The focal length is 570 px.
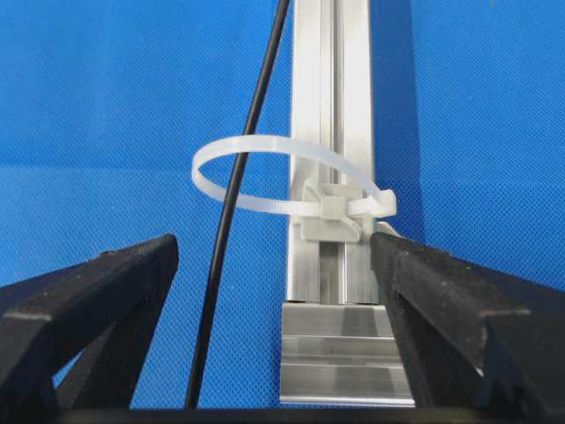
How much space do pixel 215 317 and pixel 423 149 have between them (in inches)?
4.02

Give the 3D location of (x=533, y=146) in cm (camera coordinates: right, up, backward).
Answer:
(9.9, 2.9, -22.3)

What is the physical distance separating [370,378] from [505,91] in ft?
0.44

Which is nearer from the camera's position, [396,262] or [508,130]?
[396,262]

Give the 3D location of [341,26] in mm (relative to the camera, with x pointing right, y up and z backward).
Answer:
(23, 73, -215)

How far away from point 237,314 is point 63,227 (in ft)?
0.24

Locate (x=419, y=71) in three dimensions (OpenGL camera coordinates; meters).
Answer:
(0.058, 0.061, -0.236)

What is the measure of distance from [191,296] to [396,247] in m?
0.09

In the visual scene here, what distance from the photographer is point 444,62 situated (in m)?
0.24

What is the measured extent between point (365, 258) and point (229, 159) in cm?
7.3

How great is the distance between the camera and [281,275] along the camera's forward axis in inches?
8.19

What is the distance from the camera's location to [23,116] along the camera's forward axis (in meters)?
0.23

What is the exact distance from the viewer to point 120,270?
4.46 inches

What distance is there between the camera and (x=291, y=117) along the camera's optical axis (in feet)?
0.66

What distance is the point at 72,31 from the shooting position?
0.25m

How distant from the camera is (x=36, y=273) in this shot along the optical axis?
8.29 inches

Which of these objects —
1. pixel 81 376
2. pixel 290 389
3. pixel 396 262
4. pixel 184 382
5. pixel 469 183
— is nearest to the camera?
pixel 81 376

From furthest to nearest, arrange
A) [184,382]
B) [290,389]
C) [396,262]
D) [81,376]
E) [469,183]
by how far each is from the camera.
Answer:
[469,183] → [184,382] → [290,389] → [396,262] → [81,376]

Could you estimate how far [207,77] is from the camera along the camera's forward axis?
0.782 ft

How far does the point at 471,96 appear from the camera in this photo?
0.23 m

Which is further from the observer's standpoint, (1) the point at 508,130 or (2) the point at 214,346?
(1) the point at 508,130

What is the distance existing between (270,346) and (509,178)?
11.0 cm
